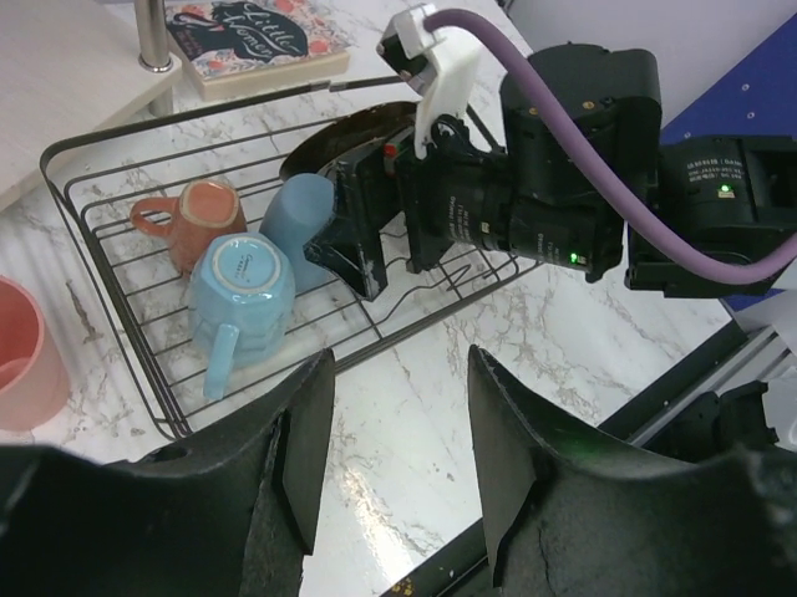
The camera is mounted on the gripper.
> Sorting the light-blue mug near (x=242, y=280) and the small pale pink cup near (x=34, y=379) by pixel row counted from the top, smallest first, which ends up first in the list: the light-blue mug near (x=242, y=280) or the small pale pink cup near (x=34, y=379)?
the light-blue mug
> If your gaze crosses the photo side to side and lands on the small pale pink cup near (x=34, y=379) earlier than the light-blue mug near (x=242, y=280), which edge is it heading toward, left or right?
right
